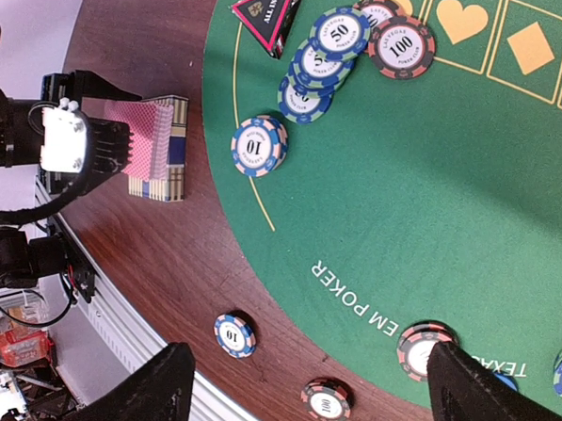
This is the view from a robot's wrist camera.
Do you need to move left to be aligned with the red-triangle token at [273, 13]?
yes

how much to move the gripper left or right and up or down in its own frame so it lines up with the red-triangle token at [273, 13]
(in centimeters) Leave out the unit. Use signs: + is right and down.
(-2.5, -12.3)

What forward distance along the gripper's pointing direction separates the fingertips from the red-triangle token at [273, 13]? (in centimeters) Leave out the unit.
17.2

